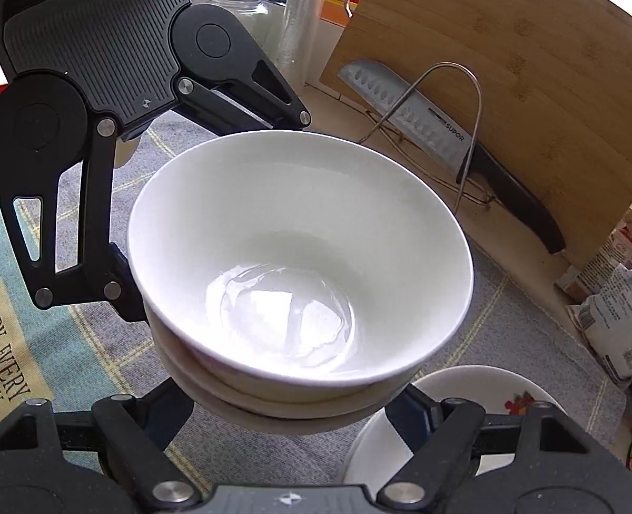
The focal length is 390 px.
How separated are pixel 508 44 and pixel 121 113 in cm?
35.3

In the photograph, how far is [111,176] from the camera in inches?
5.33

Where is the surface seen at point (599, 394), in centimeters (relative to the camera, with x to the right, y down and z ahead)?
(25.8, 11.5, 26.7)

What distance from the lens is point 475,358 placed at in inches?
10.67

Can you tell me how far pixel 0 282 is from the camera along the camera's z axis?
21.0cm

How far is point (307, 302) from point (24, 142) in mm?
126

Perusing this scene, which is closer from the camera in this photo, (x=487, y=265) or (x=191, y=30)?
(x=191, y=30)

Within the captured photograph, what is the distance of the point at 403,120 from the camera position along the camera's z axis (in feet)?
1.27

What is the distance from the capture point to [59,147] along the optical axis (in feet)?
0.39

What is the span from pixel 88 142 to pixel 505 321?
1.058 ft

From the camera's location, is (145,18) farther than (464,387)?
No

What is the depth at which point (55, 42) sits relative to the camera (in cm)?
11.2

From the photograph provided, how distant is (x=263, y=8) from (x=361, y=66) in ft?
0.68

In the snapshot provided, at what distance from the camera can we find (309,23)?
17.47 inches

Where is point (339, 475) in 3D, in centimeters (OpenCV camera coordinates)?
(1.5, 11.8, 18.8)

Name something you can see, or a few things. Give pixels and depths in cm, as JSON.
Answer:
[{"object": "Supor knife", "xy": [435, 132], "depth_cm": 36.5}, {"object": "wooden cutting board", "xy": [530, 58], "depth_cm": 30.0}]

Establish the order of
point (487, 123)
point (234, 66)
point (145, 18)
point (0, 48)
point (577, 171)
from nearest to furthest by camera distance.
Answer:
1. point (0, 48)
2. point (145, 18)
3. point (234, 66)
4. point (577, 171)
5. point (487, 123)

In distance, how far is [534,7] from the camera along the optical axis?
0.926 ft
